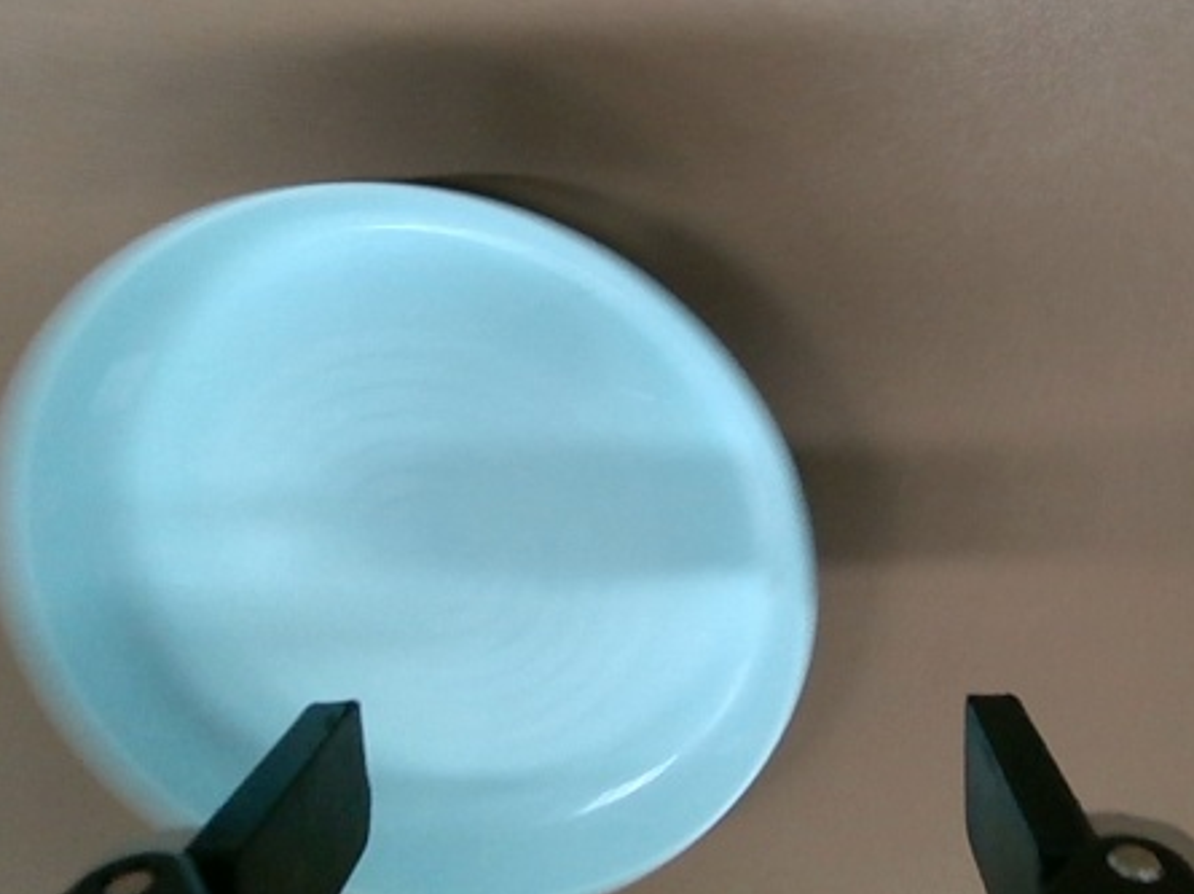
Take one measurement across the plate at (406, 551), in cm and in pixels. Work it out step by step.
True size: about 18.4 cm
Edge pixels: (21, 368), (788, 724)
Apparent size = sqrt((788 - 21)^2 + (724 - 368)^2) = 846 px
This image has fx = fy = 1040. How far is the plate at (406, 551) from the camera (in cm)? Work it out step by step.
Depth = focal length * true size / apparent size = 1040 * 18.4 / 846 = 22.6 cm
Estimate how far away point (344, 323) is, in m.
0.224
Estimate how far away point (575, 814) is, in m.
0.252
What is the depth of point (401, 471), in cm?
23.4
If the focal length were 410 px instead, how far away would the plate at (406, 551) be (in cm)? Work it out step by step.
Depth = focal length * true size / apparent size = 410 * 18.4 / 846 = 8.9 cm
